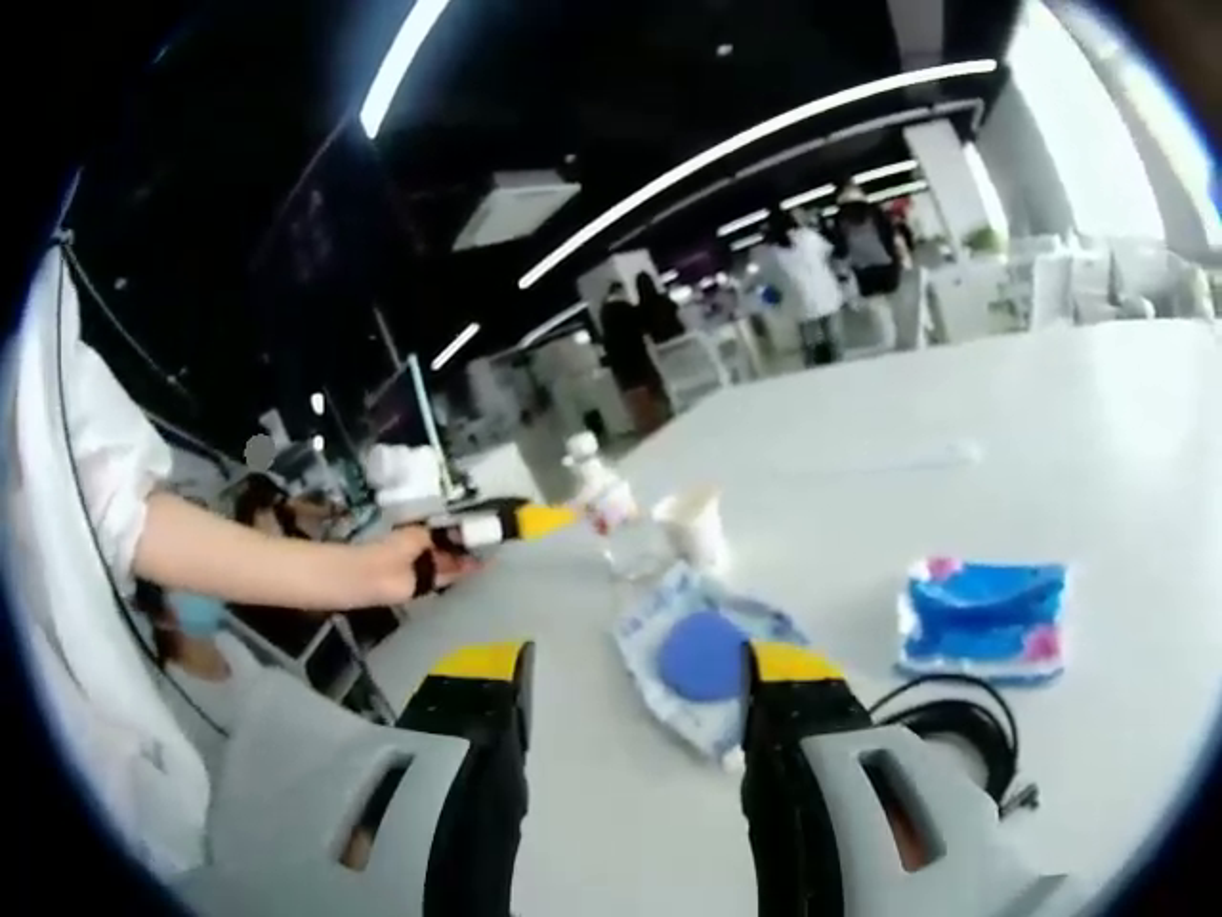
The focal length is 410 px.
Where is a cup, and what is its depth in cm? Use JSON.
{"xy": [690, 516], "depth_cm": 39.5}
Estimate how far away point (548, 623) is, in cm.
44.7
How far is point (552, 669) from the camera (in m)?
0.366
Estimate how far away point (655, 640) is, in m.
0.343
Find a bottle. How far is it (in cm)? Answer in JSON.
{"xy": [631, 535], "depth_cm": 46.1}
